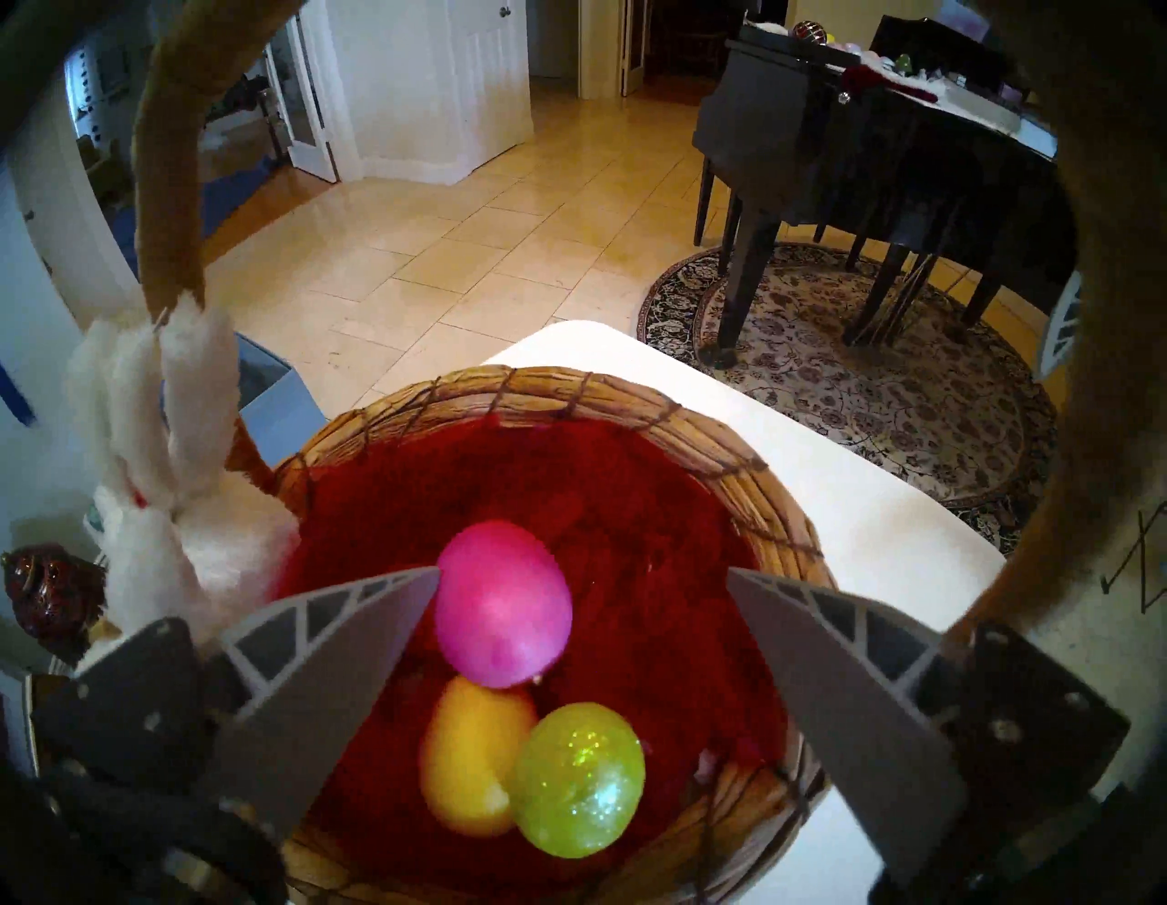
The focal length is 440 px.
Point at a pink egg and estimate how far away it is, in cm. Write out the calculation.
Position in the image: (504, 598)
Endpoints: (503, 521), (503, 687)
Apparent size = 687 - 521 = 166 px
Actual size ≈ 5.2 cm
Depth = focal length · actual size / apparent size = 440 · 5.2 / 166 = 13.8 cm
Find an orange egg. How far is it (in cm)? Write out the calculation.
Position in the image: (480, 727)
Endpoints: (457, 832), (488, 689)
Apparent size = √((488 - 457)² + (832 - 689)²) = 146 px
Actual size ≈ 4.2 cm
Depth = focal length · actual size / apparent size = 440 · 4.2 / 146 = 12.7 cm
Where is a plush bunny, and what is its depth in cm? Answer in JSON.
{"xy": [196, 545], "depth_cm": 9.9}
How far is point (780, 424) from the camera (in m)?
0.351
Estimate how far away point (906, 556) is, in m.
0.282
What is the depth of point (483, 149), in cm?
267.9
